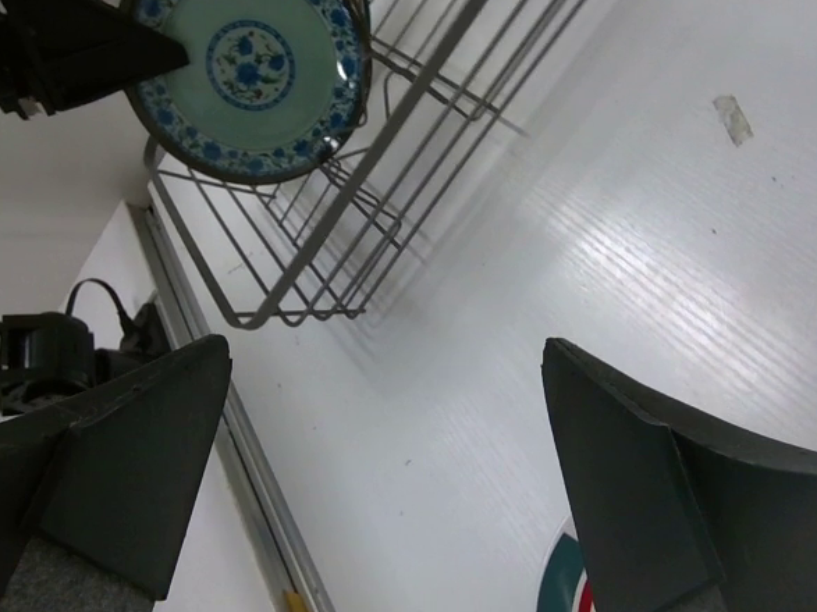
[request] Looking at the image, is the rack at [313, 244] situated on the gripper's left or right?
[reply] left
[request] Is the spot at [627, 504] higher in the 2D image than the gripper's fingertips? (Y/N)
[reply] N.
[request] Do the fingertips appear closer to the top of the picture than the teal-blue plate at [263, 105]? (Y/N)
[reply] N.
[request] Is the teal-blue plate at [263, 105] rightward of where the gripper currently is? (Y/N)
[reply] N.
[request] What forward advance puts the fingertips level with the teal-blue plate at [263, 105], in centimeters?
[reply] 22.7
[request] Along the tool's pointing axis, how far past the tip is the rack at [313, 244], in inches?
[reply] 4.8
